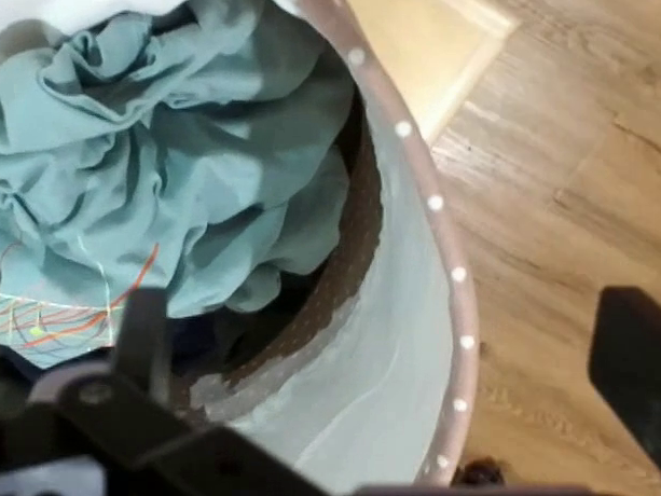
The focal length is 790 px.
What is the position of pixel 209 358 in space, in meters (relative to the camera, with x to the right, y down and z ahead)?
(-0.086, 0.078, 0.555)

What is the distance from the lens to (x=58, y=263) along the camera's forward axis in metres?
0.38

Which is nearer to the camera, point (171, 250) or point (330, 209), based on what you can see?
point (171, 250)

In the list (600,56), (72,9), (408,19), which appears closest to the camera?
(72,9)

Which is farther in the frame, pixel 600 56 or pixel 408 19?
pixel 600 56

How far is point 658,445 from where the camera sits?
0.14 meters

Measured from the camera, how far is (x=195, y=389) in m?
0.56

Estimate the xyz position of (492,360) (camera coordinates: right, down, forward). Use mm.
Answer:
(286, 203, 1471)

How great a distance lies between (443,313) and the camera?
10.23 inches

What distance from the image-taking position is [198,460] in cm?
9.2

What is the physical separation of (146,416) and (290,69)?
0.30m

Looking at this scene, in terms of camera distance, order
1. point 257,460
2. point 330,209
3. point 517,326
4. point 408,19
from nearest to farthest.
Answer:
point 257,460 → point 330,209 → point 408,19 → point 517,326

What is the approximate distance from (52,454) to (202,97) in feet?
0.95

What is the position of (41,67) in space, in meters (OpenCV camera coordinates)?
(-0.122, -0.077, 0.322)

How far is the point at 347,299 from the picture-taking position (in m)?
0.49

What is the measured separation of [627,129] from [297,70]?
3.351 ft

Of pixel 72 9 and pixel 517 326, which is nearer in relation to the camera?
pixel 72 9

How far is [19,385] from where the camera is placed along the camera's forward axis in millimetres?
500

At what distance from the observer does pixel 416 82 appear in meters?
0.72

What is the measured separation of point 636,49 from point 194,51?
1048 millimetres

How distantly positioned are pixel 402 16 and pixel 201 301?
1.287 feet

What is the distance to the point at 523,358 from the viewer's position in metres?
1.48

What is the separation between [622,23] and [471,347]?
1097mm
